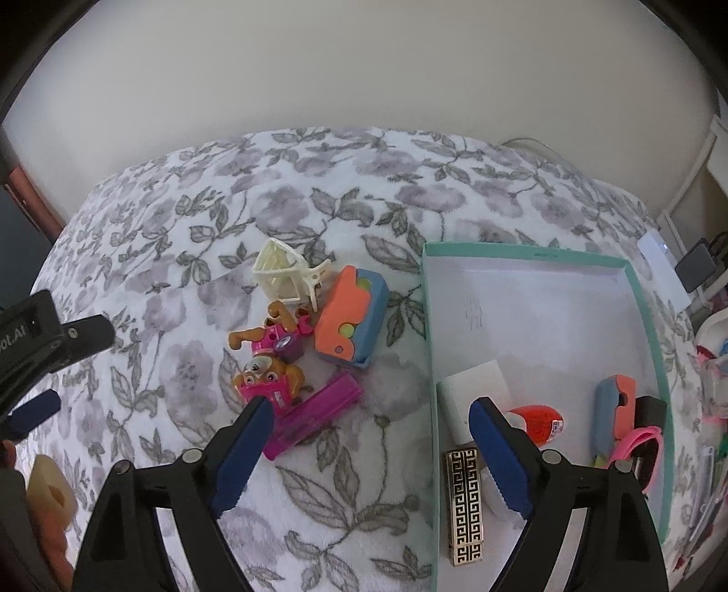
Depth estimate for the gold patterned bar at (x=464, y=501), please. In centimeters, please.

13.7 centimeters

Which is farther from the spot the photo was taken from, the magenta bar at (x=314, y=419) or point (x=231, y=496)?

the magenta bar at (x=314, y=419)

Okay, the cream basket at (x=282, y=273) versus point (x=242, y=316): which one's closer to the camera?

the cream basket at (x=282, y=273)

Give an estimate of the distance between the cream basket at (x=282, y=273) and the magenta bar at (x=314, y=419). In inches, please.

3.9 inches

